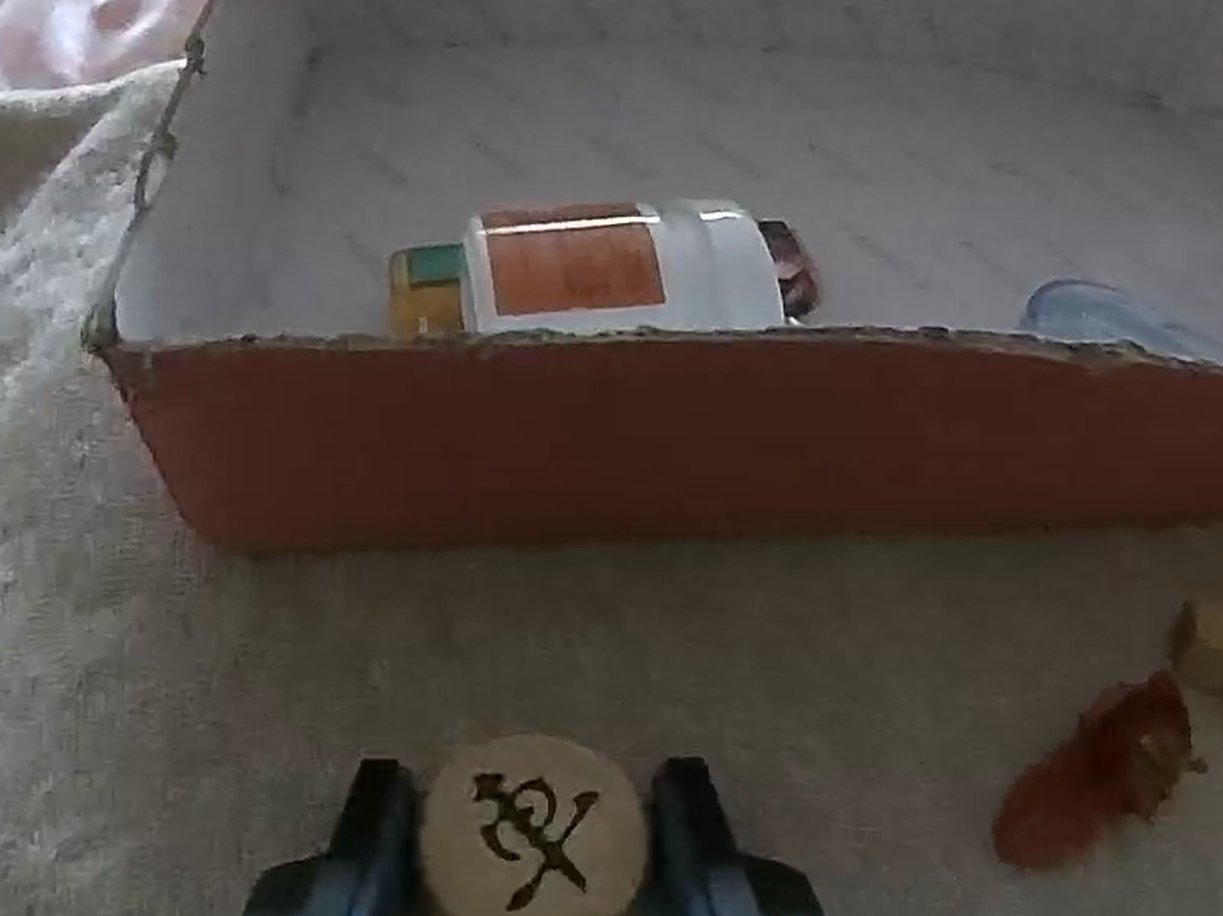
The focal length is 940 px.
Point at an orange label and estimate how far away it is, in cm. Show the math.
Location: (550, 260)
Endpoints: (489, 265), (655, 252)
Size in the image = √((655 - 489)² + (265 - 252)²) = 167 px
True size ≈ 2.3 cm
Depth = focal length · true size / size in the image = 940 · 2.3 / 167 = 12.9 cm
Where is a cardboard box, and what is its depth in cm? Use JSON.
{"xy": [939, 32], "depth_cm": 22.9}
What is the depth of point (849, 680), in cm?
13.8
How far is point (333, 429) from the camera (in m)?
0.12
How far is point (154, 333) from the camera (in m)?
0.12
